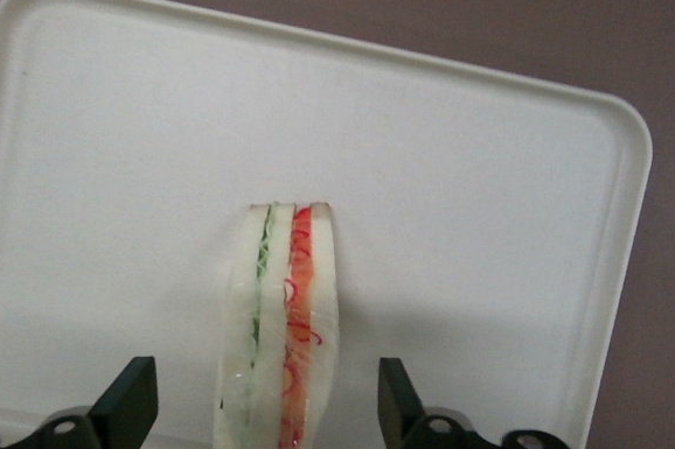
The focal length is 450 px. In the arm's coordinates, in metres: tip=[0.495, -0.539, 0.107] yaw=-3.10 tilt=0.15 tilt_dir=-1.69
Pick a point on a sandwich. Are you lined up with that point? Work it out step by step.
Sandwich: pixel (278, 336)
Going straight down, the gripper lands at: (274, 345)
Error right in the image ≈ 0.002 m
Error up in the image ≈ 0.004 m
Image right, in the arm's axes = (cos(yaw), sin(yaw)) = (cos(-3.10), sin(-3.10)) = (-0.999, -0.042)
Image up, in the arm's axes = (-sin(yaw), cos(yaw)) = (0.042, -0.999)
Move = error right · image right + error up · image up = 0.002 · (-0.999, -0.042) + 0.004 · (0.042, -0.999) = (-0.002, -0.004) m
Target = tip + move = (0.495, -0.539) + (-0.002, -0.004) = (0.493, -0.543) m
Length of the move = √((-0.002)² + (-0.004)²) = 0.004 m
Lined up (within 0.02 m)? 0.004 < 0.02, so yes
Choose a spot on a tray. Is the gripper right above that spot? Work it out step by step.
Tray: pixel (103, 173)
Going straight down, the gripper lands at: (274, 345)
Error right in the image ≈ -0.100 m
Error up in the image ≈ 0.082 m
Image right, in the arm's axes = (cos(yaw), sin(yaw)) = (cos(-3.10), sin(-3.10)) = (-0.999, -0.042)
Image up, in the arm's axes = (-sin(yaw), cos(yaw)) = (0.042, -0.999)
Move = error right · image right + error up · image up = -0.100 · (-0.999, -0.042) + 0.082 · (0.042, -0.999) = (0.103, -0.078) m
Target = tip + move = (0.495, -0.539) + (0.103, -0.078) = (0.598, -0.617) m
Length of the move = √(0.103² + (-0.078)²) = 0.129 m
Lined up (within 0.02 m)? 0.129 ≥ 0.02, so no
